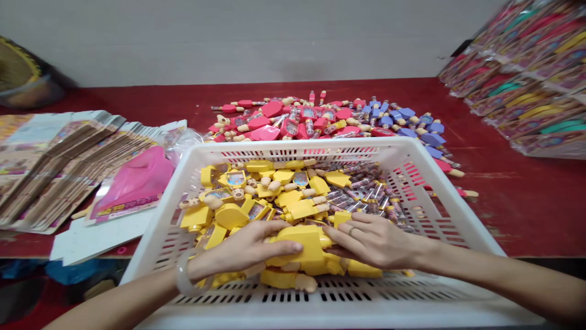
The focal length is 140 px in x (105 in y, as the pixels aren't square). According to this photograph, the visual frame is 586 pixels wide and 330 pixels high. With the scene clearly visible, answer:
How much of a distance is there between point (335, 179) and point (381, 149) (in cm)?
17.8

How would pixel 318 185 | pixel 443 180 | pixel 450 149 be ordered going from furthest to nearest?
pixel 450 149
pixel 318 185
pixel 443 180

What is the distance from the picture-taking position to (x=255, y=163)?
438mm

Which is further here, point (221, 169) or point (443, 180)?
point (221, 169)

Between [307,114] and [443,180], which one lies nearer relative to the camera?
[443,180]

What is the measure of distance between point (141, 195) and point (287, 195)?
19.05 inches

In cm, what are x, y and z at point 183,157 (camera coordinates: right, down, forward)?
(-25.8, -2.6, 35.4)

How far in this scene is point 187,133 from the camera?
62.5 cm

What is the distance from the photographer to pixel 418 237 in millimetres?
201

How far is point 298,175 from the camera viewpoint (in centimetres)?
48.0

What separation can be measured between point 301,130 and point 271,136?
0.096 m

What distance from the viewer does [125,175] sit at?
1.742 feet

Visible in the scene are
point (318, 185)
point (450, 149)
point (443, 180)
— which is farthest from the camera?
point (450, 149)

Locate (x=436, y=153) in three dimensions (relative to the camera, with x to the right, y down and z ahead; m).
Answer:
(0.560, -0.059, 0.548)

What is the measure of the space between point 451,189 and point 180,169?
1.917ft

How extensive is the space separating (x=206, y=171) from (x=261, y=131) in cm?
21.9

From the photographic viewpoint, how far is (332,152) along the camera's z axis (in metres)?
0.428

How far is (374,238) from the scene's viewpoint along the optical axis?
181mm

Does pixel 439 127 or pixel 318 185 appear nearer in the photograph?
pixel 318 185

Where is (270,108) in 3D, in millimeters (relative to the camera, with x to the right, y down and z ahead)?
(-60, -249, 479)

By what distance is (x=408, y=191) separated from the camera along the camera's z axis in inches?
15.82

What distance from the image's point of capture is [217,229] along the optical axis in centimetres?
30.3

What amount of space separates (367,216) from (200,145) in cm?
42.5
